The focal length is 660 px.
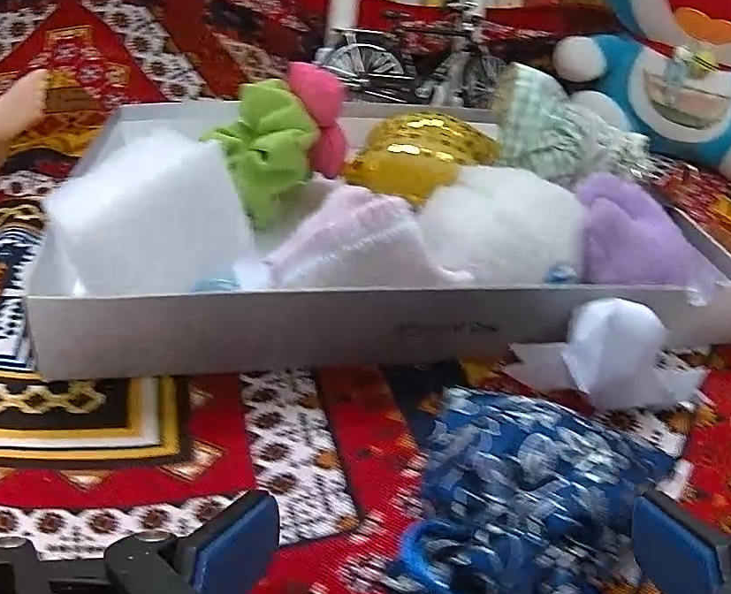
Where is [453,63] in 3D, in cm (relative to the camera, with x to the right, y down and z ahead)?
(6.6, -18.9, 50.7)

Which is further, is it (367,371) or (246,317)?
(367,371)

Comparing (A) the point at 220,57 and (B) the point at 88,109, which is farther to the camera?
(A) the point at 220,57

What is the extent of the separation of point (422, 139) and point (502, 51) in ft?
0.775

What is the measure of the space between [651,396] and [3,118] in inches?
12.76

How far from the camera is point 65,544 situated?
164 millimetres

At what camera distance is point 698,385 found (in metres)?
0.246

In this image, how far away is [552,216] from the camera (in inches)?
10.64

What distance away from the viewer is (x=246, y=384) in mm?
227

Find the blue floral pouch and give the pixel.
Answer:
(516, 491)

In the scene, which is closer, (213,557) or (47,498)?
(213,557)

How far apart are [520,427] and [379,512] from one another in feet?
0.168

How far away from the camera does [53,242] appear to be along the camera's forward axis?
242 millimetres

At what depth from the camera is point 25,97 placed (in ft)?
0.971

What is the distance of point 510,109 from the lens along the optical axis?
32.4cm

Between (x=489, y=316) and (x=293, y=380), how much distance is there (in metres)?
0.074

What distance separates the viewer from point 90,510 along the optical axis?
0.176 meters

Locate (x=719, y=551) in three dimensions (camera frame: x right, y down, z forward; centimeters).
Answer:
(5.7, 4.1, 9.0)
